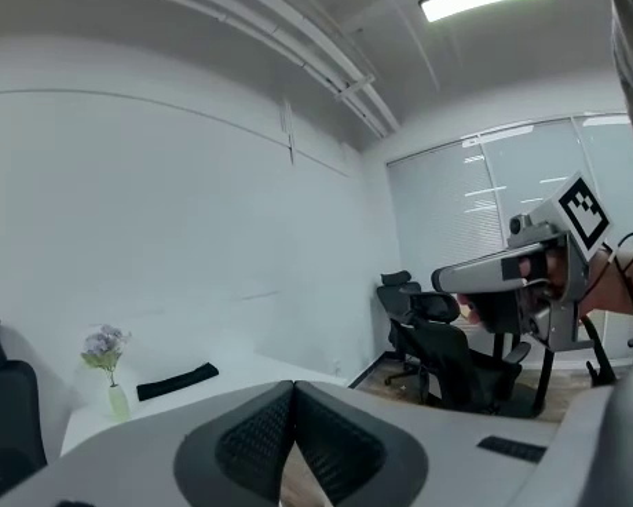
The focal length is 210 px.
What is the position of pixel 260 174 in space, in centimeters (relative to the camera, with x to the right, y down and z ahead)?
(-33.8, -50.3, 125.6)

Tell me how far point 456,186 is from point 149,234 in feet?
8.153

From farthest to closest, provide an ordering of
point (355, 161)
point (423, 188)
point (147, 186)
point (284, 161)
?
point (355, 161) → point (423, 188) → point (284, 161) → point (147, 186)

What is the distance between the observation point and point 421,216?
2.140 m

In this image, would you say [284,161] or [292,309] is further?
[284,161]

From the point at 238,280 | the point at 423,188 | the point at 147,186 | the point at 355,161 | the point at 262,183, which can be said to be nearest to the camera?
the point at 147,186

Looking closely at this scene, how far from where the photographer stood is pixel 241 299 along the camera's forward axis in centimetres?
101.7

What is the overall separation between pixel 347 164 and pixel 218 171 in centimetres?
151.4

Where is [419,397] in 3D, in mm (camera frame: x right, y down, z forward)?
(891, 1158, 1421)

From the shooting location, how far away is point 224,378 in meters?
0.723

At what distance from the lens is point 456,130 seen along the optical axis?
186.0cm

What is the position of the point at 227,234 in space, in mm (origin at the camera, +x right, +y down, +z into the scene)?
(-454, -104, 1019)

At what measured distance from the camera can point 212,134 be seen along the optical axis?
1.029 m

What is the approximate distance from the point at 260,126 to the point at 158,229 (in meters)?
1.008

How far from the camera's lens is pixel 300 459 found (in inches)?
35.61

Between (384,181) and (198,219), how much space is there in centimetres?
207.0

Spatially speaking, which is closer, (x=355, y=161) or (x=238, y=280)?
(x=238, y=280)

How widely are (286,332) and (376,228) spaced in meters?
1.670

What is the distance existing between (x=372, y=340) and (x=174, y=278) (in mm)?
1959

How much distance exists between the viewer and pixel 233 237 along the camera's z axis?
1042 millimetres

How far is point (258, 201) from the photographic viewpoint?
1206mm

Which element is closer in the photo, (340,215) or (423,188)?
(340,215)

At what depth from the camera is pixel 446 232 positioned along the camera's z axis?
6.527 ft
